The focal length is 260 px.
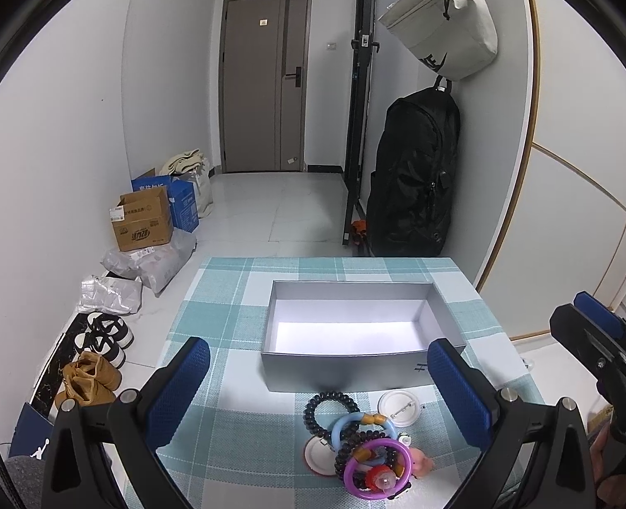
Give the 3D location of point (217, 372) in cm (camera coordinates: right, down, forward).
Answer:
(-9.9, 12.0, 22.9)

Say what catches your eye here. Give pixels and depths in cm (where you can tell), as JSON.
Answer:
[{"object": "purple bangle", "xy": [378, 470]}, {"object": "white round badge", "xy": [398, 407], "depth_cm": 20.0}, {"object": "black backpack", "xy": [413, 181], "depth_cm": 50.1}, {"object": "grey bag", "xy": [446, 24]}, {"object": "checked tablecloth", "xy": [219, 422], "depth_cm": 18.2}, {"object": "light blue bangle", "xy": [341, 425]}]

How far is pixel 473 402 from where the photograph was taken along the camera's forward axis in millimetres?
61

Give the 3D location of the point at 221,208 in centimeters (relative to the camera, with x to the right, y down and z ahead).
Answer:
(-62.7, -32.0, 166.2)

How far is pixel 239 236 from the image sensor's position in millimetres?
1342

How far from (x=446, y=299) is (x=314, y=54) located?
245.4 centimetres

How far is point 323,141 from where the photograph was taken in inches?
91.90

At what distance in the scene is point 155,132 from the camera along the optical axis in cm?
121.1

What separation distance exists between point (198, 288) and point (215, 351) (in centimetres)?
11.9

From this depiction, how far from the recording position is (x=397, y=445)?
0.14 meters

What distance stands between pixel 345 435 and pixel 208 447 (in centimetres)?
12.0

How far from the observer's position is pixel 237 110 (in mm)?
2124

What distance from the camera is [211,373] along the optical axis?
0.748 ft

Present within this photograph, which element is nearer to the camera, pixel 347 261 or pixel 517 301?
pixel 347 261

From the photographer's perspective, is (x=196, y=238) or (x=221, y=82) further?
(x=221, y=82)

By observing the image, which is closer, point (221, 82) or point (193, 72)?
point (193, 72)

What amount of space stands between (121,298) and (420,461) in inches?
41.10

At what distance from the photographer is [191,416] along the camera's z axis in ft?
0.59
